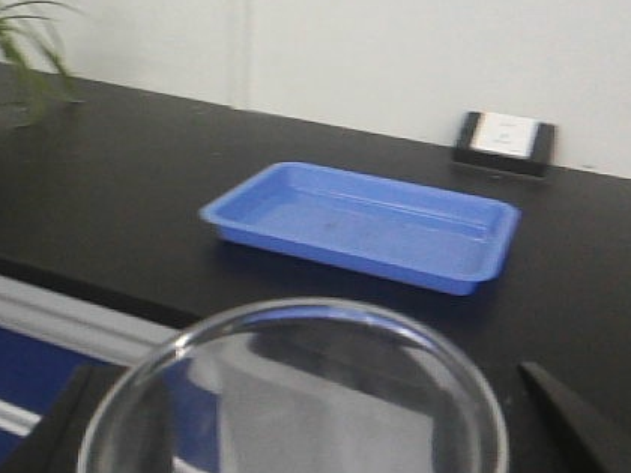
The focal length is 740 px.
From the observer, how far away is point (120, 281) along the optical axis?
74.1 centimetres

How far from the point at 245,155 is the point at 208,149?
65 millimetres

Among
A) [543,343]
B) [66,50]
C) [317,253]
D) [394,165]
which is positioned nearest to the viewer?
[543,343]

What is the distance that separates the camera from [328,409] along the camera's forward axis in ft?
0.394

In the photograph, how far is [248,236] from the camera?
32.06 inches

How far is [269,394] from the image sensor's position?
12.1 centimetres

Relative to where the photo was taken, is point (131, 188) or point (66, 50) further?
point (66, 50)

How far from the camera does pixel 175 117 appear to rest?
1.331 m

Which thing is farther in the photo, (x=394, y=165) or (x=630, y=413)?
(x=394, y=165)

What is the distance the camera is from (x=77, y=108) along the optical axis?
1.349 metres

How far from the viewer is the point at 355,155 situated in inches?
47.35

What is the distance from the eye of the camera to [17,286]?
0.777m

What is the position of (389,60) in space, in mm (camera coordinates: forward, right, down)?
(1308, 132, -312)

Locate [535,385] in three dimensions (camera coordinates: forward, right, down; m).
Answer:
(0.108, 0.032, 0.022)

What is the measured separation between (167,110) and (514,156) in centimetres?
63.7

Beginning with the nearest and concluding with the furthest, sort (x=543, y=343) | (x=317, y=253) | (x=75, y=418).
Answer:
(x=75, y=418)
(x=543, y=343)
(x=317, y=253)

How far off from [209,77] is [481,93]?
1.761 feet

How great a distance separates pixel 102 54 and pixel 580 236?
1056 mm

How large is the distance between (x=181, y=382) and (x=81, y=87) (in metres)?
1.492

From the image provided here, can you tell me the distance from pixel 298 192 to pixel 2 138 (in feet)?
1.613

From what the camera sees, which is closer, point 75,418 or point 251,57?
point 75,418

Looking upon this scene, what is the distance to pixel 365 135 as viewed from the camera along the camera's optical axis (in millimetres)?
1325

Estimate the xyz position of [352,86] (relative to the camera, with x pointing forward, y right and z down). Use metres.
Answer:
(1.350, 0.067, -0.276)
